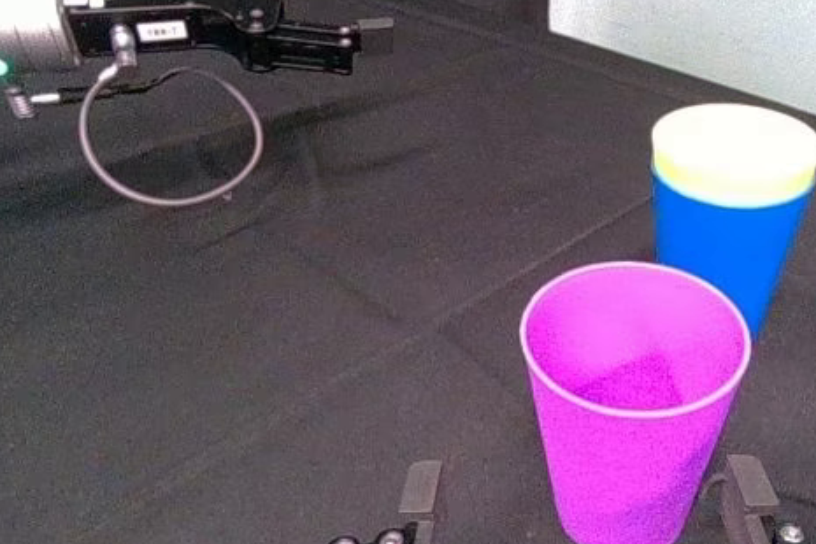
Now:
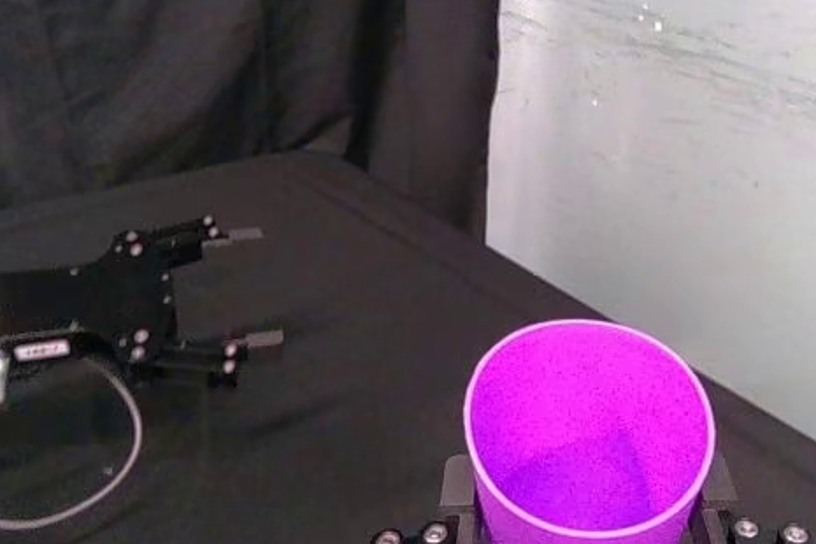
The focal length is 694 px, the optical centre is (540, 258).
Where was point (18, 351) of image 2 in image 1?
[140, 29]
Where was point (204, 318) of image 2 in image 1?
[291, 95]
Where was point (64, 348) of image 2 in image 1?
[181, 31]
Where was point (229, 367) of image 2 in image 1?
[345, 42]
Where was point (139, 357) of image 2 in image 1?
[257, 29]
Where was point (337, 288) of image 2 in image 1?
[417, 69]
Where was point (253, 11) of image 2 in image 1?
out of view
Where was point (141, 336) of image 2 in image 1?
[256, 13]
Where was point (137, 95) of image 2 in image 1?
out of view
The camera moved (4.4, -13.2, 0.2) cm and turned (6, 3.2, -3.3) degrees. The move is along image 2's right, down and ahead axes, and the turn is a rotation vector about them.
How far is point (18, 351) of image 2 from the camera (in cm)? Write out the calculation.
Same point in image 1: (140, 29)
Lens distortion: small
With the camera's turn undone = (140, 29) rotated by (-6, -3.2, 3.3) degrees = (112, 77)
Shift in y = 77 - 351 = -274 px
Pixels from centre = 77 - 258 = -181 px
Depth = (focal length × move down - pixels from centre × move ahead) / shift = (694 × (-13.2) - (-181) × 0.2) / (-274) = (-9160.8 - (-36.2)) / (-274) = -9124.6 / (-274) = 33.3 cm
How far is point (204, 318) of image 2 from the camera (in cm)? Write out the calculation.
Same point in image 1: (291, 95)
Lens distortion: small
With the camera's turn undone = (291, 95) rotated by (-6, -3.2, 3.3) degrees = (260, 152)
Shift in y = 152 - 318 = -166 px
Pixels from centre = 152 - 258 = -106 px
Depth = (focal length × move down - pixels from centre × move ahead) / shift = (694 × (-13.2) - (-106) × 0.2) / (-166) = (-9160.8 - (-21.2)) / (-166) = -9139.6 / (-166) = 55.1 cm
